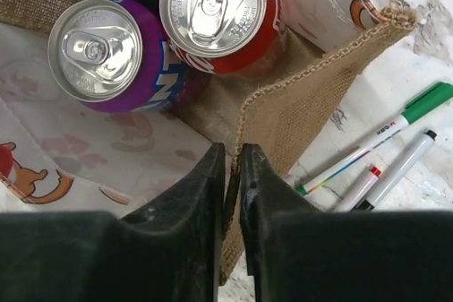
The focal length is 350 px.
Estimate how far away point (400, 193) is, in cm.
27.0
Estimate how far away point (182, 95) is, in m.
0.247
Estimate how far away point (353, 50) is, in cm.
13.8
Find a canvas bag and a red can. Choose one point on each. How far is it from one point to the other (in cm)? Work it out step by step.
Canvas bag: at (115, 166), depth ≈ 20.2 cm
Red can: at (219, 3), depth ≈ 17.2 cm
Gap in the image plane ≈ 10.5 cm
Depth gap = 20.2 - 17.2 = 3.0 cm
Distance = √(gap in the image plane² + depth gap²) = √(10.5² + 3.0²) = 10.9 cm
